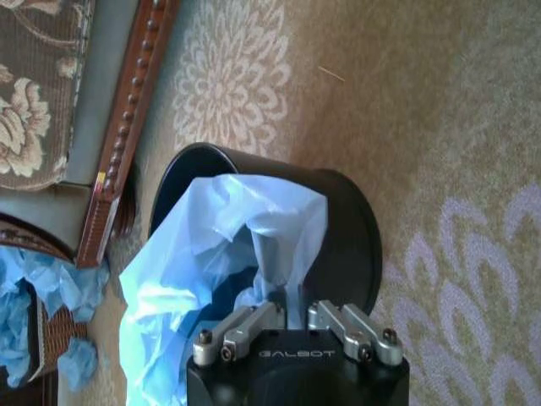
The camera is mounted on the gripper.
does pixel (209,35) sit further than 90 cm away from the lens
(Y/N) N
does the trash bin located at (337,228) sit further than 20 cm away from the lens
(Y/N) Y
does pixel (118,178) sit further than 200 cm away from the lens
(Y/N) N
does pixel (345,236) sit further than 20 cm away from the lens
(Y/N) Y
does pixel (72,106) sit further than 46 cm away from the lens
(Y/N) Y
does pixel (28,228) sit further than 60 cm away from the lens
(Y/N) Y
